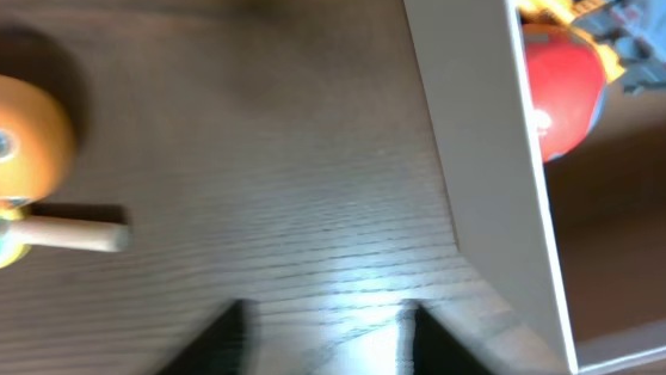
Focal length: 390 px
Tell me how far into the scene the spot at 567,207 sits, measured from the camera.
approximately 0.228 m

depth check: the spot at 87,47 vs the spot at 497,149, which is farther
the spot at 87,47

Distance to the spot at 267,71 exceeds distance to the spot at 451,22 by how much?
approximately 0.059 m

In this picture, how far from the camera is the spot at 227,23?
approximately 0.195 m

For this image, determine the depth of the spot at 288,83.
approximately 0.204 m

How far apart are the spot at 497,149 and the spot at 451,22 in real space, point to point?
approximately 0.050 m

